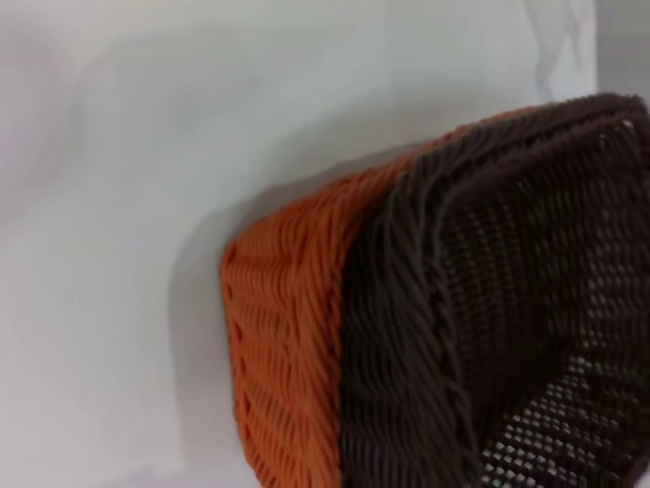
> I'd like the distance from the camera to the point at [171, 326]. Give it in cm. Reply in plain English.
The point at [171, 326] sits about 29.7 centimetres away.
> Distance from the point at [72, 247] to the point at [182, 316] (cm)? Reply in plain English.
It's about 6.7 centimetres.
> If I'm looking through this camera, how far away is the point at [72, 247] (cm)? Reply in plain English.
Approximately 25.3 centimetres.
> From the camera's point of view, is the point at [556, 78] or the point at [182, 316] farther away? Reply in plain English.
It would be the point at [556, 78].
